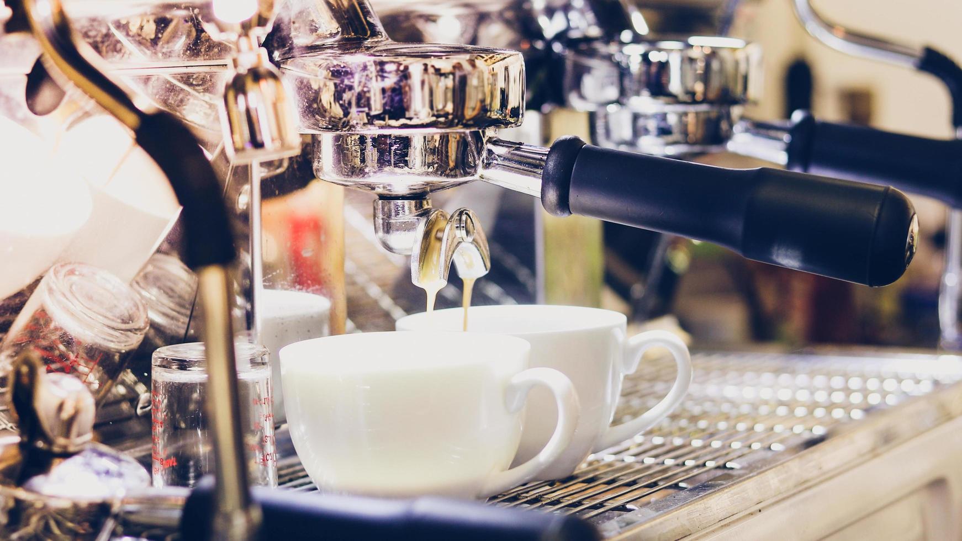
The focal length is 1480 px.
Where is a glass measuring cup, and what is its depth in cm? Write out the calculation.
Position in the image: (194, 419)
Opposite edges: (194, 342), (212, 469)
Size in pixels = √((212 − 194)² + (469 − 342)²) = 128 px
Actual size ≈ 4.9 cm
Depth = focal length × actual size ÷ size in pixels = 1480 × 4.9 ÷ 128 = 56.7 cm
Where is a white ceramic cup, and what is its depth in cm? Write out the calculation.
Position in the image: (418, 412)
Opposite edges: (289, 407), (577, 418)
Size in pixels = √((577 − 289)² + (418 − 407)²) = 288 px
Actual size ≈ 10.4 cm
Depth = focal length × actual size ÷ size in pixels = 1480 × 10.4 ÷ 288 = 53.4 cm
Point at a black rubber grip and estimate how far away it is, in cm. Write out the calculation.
Position in the image: (752, 211)
Opposite edges: (542, 177), (914, 243)
Size in pixels = √((914 − 542)² + (243 − 177)²) = 378 px
Actual size ≈ 12.7 cm
Depth = focal length × actual size ÷ size in pixels = 1480 × 12.7 ÷ 378 = 49.7 cm
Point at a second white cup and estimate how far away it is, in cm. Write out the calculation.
Position in the image: (581, 362)
Opposite edges: (399, 319), (671, 411)
Size in pixels = √((671 − 399)² + (411 − 319)²) = 287 px
Actual size ≈ 11.6 cm
Depth = focal length × actual size ÷ size in pixels = 1480 × 11.6 ÷ 287 = 59.8 cm
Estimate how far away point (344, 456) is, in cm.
53.1
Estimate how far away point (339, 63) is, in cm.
53.7
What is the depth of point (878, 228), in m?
0.474
